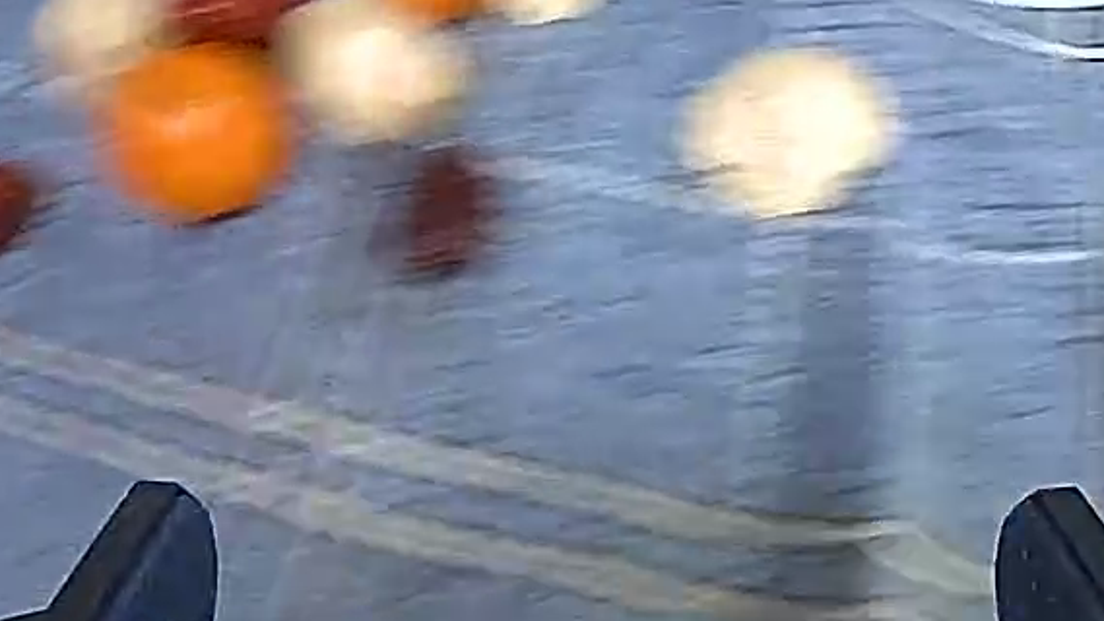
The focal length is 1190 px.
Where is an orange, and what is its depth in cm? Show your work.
Position in the image: (194, 119)
Edge pixels: (176, 46), (214, 218)
Apparent span = √((214 - 176)² + (218 - 46)²) = 176 px
Physical span ≈ 3.6 cm
Depth = focal length × physical span / apparent span = 1190 × 3.6 / 176 = 24.3 cm
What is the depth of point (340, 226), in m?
0.241
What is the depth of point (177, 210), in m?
0.233
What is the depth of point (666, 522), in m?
0.197
